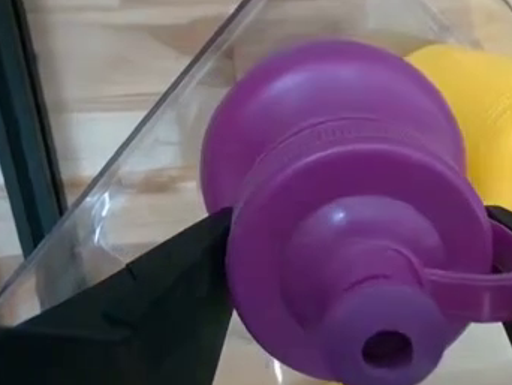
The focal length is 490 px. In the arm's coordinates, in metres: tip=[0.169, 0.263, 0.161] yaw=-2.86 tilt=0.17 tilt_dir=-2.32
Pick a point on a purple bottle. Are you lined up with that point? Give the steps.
Purple bottle: pixel (373, 261)
Where the gripper would land: (364, 223)
Error right in the image: about -0.007 m
Error up in the image: about 0.009 m (measured in the arm's xy plane; from this camera angle, the point appears below the landing spot)
Image right, in the arm's axes = (cos(yaw), sin(yaw)) = (cos(-2.86), sin(-2.86)) = (-0.961, -0.278)
Image up, in the arm's axes = (-sin(yaw), cos(yaw)) = (0.278, -0.961)
Move = error right * image right + error up * image up = -0.007 * (-0.961, -0.278) + 0.009 * (0.278, -0.961) = (0.009, -0.007) m
Target = tip + move = (0.169, 0.263) + (0.009, -0.007) = (0.178, 0.256) m
Length of the move = sqrt(0.009^2 + (-0.007)^2) = 0.011 m
Lined up (within 0.02 m)? 0.011 < 0.02, so yes
